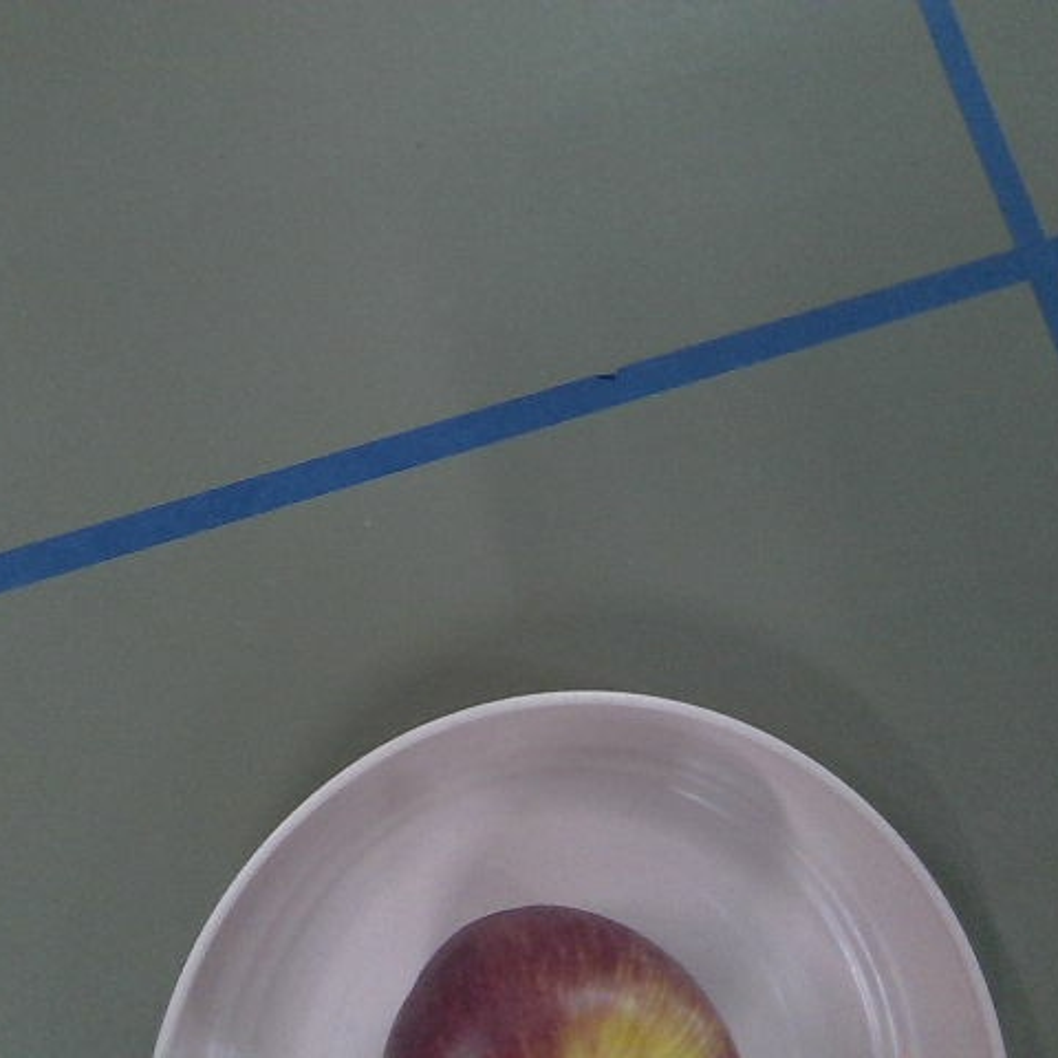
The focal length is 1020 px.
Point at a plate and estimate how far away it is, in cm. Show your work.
Pixel: (651, 814)
Edges: (241, 875), (926, 875)
Size in pixels = 926 − 241 = 685 px
Real size ≈ 16.2 cm
Depth = focal length × real size ÷ size in pixels = 1020 × 16.2 ÷ 685 = 24.1 cm
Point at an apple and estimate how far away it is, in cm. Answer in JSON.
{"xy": [530, 981], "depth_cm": 20.6}
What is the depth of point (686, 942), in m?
0.255
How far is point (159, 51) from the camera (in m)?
0.285
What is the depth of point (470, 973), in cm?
21.2
